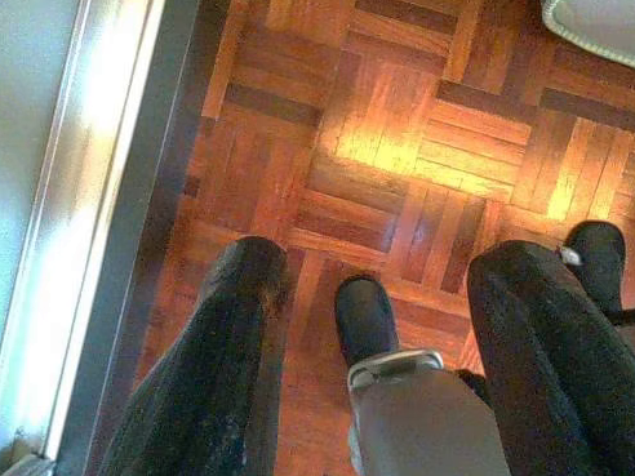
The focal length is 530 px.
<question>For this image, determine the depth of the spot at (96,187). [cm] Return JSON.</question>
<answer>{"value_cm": 53.8}</answer>
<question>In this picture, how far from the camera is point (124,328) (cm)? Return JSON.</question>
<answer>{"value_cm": 61.2}</answer>
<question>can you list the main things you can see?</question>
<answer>parquet floor, dark legs, black tips, shiny metal strip</answer>
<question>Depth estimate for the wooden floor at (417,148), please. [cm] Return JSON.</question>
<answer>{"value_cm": 64.1}</answer>
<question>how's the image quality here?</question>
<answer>it's grainy and a bit soft, with some blown-out highlights.</answer>
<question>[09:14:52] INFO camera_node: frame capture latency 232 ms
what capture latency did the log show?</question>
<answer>the log shows a frame capture latency of 232 ms.</answer>
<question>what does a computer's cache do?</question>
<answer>keeps frequently used data quick to reach</answer>
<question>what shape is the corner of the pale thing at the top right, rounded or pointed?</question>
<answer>rounded</answer>
